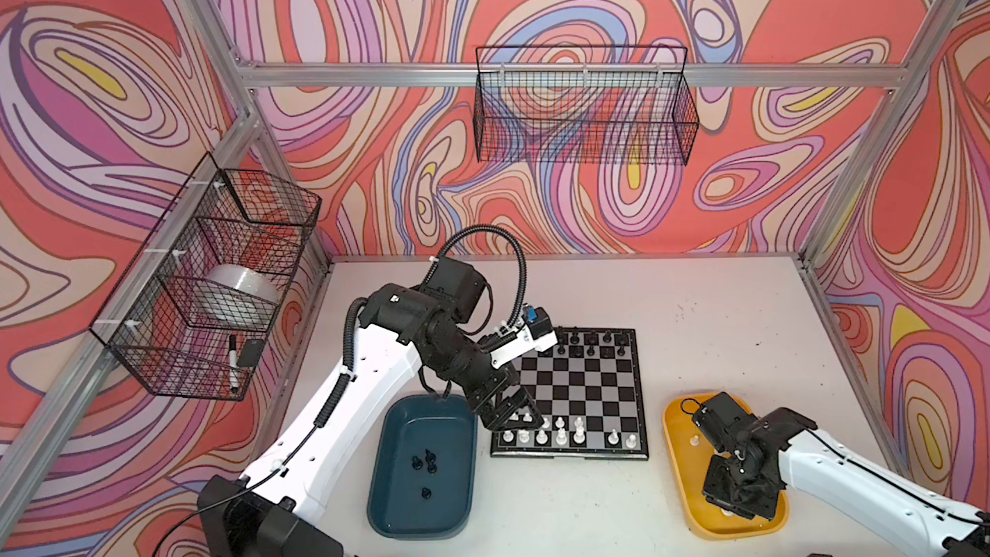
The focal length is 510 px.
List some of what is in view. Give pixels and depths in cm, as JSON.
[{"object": "black pieces in teal tray", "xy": [429, 463], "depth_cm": 89.0}, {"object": "teal plastic tray", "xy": [421, 484], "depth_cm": 88.7}]
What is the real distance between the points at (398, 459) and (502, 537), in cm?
22.7
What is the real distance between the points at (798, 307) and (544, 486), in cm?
71.2
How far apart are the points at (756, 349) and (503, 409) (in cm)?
67.4
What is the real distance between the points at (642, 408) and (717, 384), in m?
0.179
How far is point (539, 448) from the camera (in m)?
0.911
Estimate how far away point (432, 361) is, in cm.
59.7
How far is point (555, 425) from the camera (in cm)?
93.5
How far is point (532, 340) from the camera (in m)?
0.650
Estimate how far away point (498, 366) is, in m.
0.638
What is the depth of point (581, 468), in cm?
90.9
